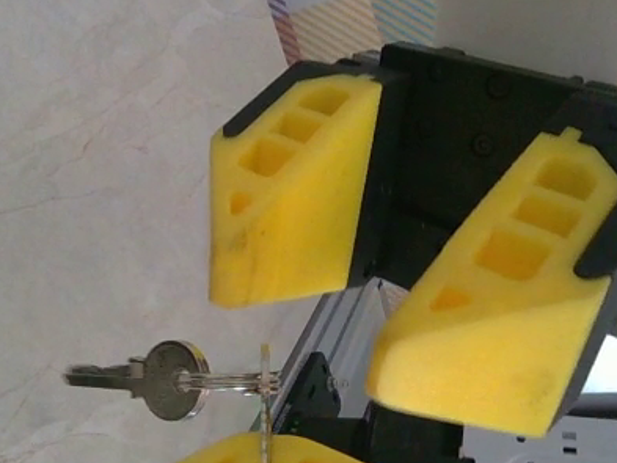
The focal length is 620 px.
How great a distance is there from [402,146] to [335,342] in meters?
0.478

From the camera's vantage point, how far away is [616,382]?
632mm

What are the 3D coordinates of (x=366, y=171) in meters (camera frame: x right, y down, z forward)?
(0.014, -0.015, 0.156)

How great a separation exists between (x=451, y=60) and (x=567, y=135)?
4.0 cm

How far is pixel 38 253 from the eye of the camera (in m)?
0.303

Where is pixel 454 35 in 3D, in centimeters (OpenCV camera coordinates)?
(3.7, -5.0, 16.2)

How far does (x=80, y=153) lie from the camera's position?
339 millimetres

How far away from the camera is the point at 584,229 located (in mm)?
109

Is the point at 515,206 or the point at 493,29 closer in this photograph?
the point at 515,206

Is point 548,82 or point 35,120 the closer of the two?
point 548,82

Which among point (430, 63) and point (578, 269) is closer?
point (578, 269)

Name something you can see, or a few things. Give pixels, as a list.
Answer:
- round-headed key [173,380]

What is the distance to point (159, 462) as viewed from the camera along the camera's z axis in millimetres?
368

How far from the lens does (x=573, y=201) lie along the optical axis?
0.114 m

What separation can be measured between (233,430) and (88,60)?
0.893 feet

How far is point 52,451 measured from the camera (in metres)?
0.296

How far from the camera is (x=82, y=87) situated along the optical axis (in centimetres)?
34.7

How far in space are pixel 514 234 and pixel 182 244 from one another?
331mm
